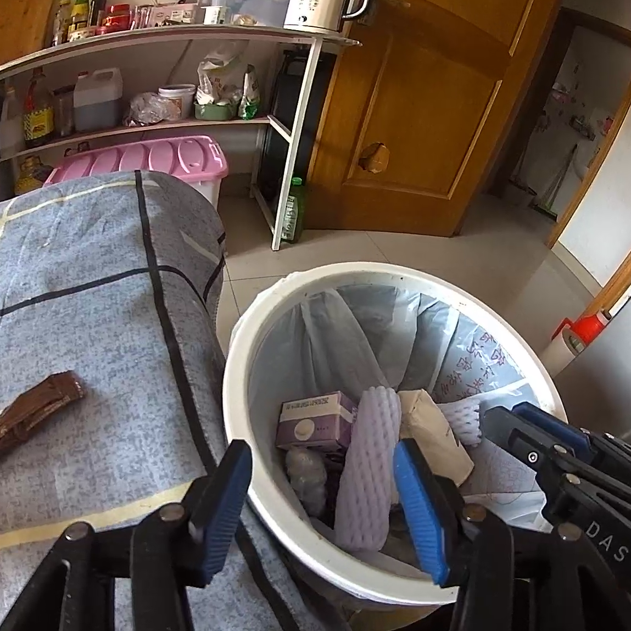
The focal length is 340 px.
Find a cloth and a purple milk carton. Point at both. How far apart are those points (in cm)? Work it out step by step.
Cloth: pixel (98, 278), depth ≈ 19.2 cm
Purple milk carton: pixel (318, 424), depth ≈ 22.4 cm
Offset in the image plane ≈ 18.2 cm
Depth offset = 22.4 - 19.2 = 3.2 cm
Distance = sqrt(offset in the image plane^2 + depth offset^2) = sqrt(18.2^2 + 3.2^2) = 18.5 cm
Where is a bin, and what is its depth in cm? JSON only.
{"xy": [272, 340], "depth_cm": 21.5}
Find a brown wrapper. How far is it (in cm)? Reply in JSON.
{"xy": [49, 397], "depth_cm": 12.6}
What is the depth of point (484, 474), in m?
0.252
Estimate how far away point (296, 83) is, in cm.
84.1
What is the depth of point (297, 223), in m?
1.078
